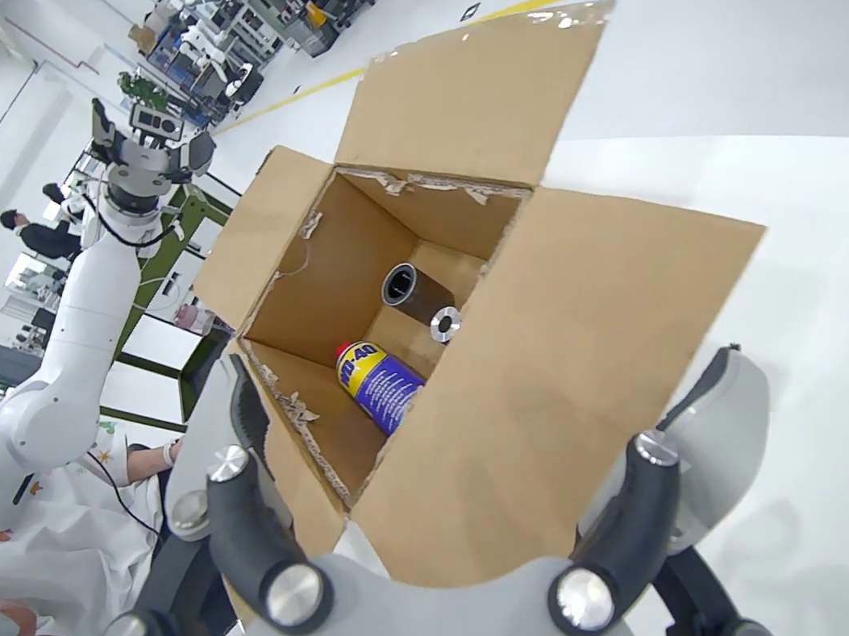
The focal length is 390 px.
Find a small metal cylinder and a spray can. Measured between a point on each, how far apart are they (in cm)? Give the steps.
Small metal cylinder: pixel (409, 289), depth ≈ 41.1 cm
Spray can: pixel (376, 378), depth ≈ 40.1 cm
Difference across the image ≈ 9.8 cm
Depth difference = 41.1 - 40.1 = 1.0 cm
Total distance = √(difference across the image² + depth difference²) = √(9.8² + 1.0²) = 9.9 cm
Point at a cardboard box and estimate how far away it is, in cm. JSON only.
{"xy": [588, 301], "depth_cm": 18.3}
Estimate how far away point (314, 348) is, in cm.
50.1
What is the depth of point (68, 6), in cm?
411.8
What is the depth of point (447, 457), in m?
0.21
